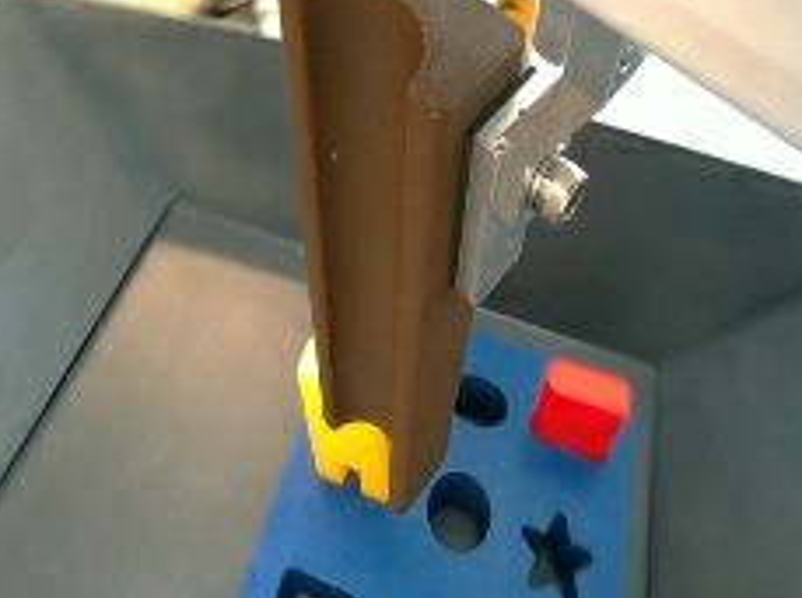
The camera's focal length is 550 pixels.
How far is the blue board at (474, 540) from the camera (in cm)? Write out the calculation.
Actual span ≈ 23.7 cm
Edge pixels: (264, 529), (624, 549)
Span in the image = √((624 − 264)² + (549 − 529)²) = 361 px
Depth = focal length × actual span ÷ span in the image = 550 × 23.7 ÷ 361 = 36.1 cm
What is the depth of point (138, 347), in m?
0.493
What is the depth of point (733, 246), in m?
0.400
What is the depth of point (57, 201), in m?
0.498
